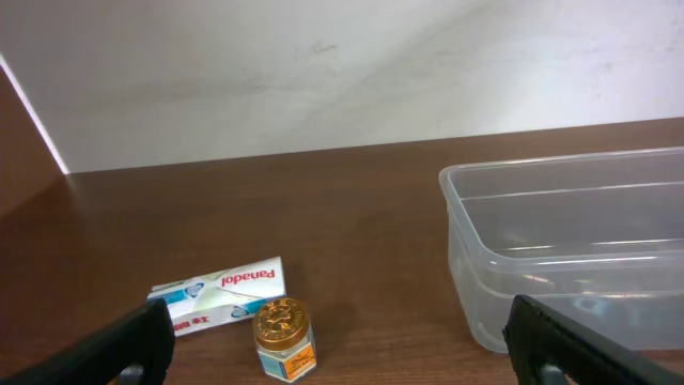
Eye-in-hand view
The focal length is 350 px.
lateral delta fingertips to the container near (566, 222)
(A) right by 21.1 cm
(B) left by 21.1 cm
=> A
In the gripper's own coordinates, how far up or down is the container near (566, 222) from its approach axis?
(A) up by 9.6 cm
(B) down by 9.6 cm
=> B
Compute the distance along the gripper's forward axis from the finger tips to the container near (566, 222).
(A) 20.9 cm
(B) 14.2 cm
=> A
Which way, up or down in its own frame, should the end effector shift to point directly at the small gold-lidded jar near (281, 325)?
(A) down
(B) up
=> A
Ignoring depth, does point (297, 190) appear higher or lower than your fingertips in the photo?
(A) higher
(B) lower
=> A
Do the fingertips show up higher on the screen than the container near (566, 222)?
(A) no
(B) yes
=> A
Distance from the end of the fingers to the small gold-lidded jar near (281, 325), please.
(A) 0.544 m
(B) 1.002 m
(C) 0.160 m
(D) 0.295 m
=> C
